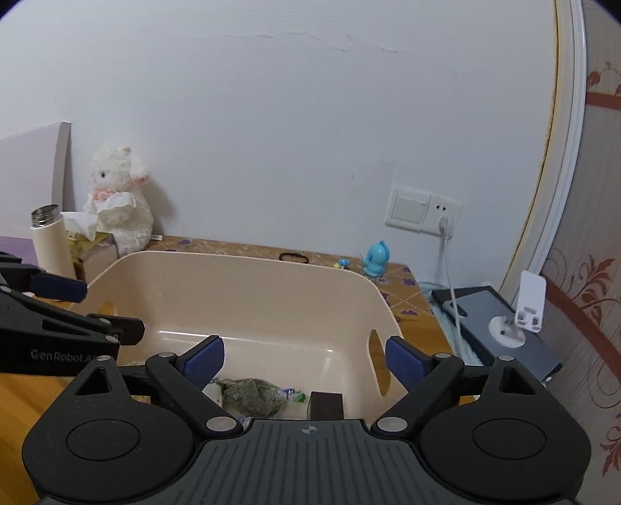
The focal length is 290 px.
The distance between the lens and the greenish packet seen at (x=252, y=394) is 0.270 m.
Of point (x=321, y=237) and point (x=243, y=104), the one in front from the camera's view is point (x=243, y=104).
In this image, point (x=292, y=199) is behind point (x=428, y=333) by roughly 0.146 m.
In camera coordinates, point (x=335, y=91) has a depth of 0.471 m.
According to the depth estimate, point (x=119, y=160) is 0.442 m from the camera.
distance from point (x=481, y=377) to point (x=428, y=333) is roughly 0.388 m
